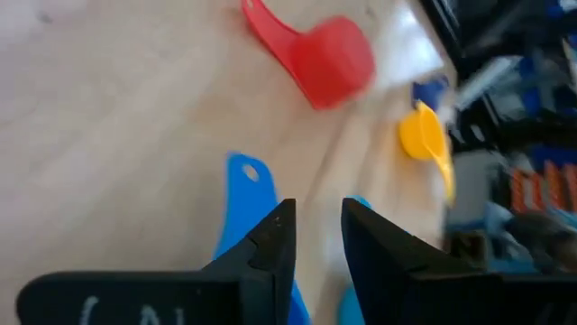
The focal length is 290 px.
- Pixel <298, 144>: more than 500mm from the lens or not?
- nope
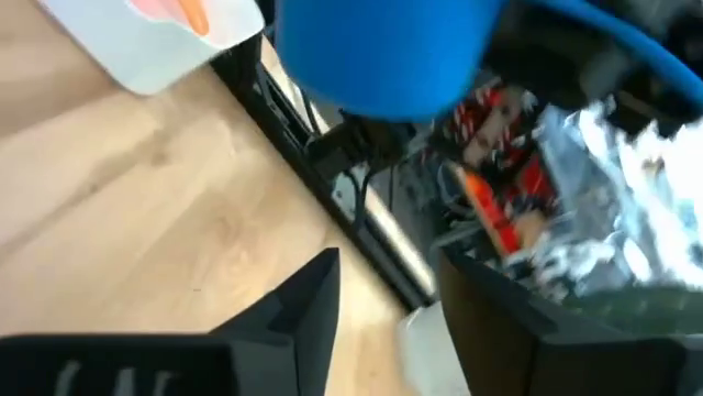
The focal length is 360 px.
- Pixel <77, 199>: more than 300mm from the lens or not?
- nope
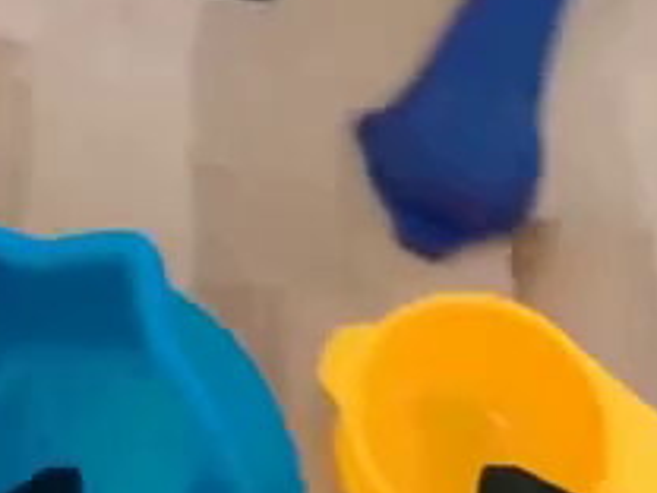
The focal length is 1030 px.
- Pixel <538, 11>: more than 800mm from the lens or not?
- nope
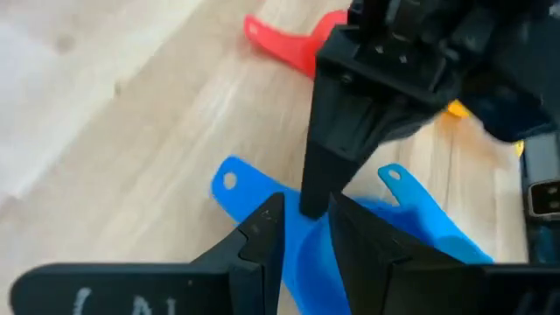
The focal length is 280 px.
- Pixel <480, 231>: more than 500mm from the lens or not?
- nope
